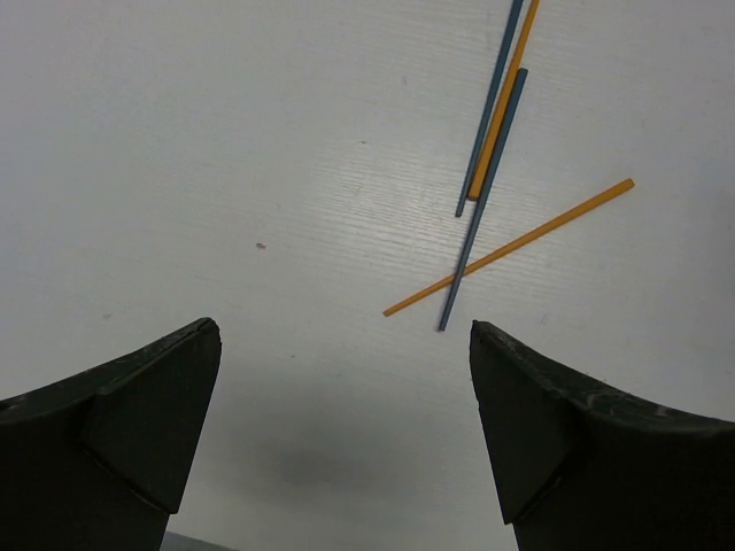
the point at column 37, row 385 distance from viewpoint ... 12.5 in
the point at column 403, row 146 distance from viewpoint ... 12.2 in
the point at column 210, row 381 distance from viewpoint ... 5.5 in
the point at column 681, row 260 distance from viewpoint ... 11.7 in
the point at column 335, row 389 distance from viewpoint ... 12.0 in
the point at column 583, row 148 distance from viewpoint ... 12.0 in
